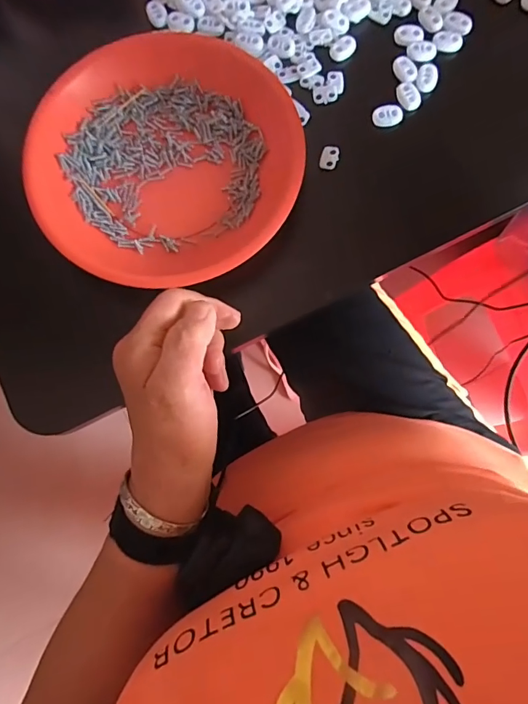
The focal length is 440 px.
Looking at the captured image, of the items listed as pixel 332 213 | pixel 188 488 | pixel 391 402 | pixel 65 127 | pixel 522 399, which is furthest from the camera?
pixel 522 399

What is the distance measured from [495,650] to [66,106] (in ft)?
1.350

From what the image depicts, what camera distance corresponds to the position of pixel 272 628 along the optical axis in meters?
0.202

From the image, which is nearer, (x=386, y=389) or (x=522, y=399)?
(x=386, y=389)

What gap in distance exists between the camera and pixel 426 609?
186mm

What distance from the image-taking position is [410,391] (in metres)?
0.399

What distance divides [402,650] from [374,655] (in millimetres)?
11

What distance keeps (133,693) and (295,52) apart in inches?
16.96

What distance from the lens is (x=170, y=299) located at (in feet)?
0.824

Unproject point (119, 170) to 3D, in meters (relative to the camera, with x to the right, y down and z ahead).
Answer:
(-0.110, -0.138, 0.335)

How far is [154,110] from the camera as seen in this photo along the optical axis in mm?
342

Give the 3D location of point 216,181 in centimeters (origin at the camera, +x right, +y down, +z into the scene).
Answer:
(-3.6, -13.0, 33.4)

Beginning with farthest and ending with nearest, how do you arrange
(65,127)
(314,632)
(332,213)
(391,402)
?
(332,213)
(391,402)
(65,127)
(314,632)

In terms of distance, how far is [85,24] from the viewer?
52.9cm

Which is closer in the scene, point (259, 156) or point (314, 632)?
point (314, 632)

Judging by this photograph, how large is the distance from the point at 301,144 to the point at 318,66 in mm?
87

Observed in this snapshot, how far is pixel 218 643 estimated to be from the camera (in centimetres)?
20.5

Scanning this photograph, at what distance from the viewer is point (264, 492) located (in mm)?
340

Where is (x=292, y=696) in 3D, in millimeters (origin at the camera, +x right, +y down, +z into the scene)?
(11, 137, 175)

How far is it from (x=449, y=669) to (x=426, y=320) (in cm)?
74.4

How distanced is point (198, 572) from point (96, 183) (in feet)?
0.918

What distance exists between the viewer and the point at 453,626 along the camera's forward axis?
0.582 ft

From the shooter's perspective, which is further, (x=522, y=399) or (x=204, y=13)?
(x=522, y=399)
